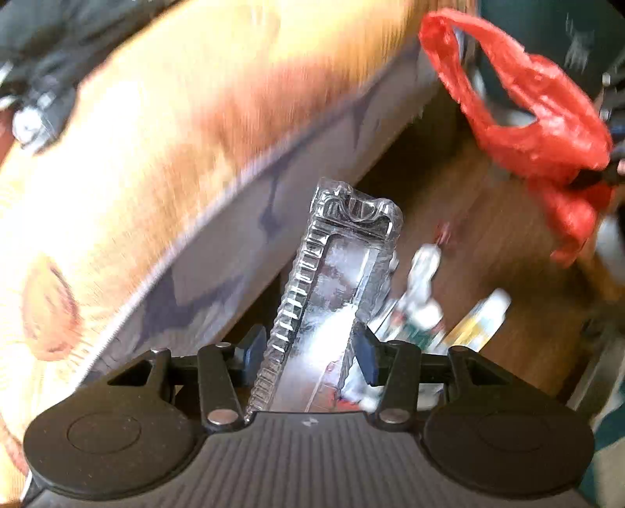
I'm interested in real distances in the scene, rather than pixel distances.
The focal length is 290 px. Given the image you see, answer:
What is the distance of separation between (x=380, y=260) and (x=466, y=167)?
496 millimetres

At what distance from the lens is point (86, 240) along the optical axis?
5.54 inches

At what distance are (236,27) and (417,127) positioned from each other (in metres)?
0.488

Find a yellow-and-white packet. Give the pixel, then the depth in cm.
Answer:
(481, 317), 42.4 cm

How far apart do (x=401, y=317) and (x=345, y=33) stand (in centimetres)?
35.6

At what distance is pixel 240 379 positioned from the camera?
94mm

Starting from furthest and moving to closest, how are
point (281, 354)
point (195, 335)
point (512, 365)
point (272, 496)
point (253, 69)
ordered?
point (512, 365) → point (195, 335) → point (253, 69) → point (281, 354) → point (272, 496)

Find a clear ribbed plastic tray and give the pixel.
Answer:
(332,297)

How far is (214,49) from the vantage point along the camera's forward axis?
15.3cm

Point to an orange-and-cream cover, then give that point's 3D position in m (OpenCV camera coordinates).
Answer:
(156, 156), at (-0.089, -0.061, 0.146)

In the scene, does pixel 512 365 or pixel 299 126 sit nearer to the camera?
pixel 299 126

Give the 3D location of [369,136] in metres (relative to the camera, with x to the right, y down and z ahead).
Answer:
(0.061, -0.130, 0.283)

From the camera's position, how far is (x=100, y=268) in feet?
0.483

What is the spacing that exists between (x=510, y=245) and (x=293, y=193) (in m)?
0.428

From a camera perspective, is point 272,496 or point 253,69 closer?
point 272,496

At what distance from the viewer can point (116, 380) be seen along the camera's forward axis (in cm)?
6.7

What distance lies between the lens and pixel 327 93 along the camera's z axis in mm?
186

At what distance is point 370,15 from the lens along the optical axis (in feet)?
0.564

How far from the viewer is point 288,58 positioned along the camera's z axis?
157mm

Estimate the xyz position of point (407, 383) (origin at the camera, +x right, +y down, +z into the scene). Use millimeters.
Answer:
(28, 35, 76)
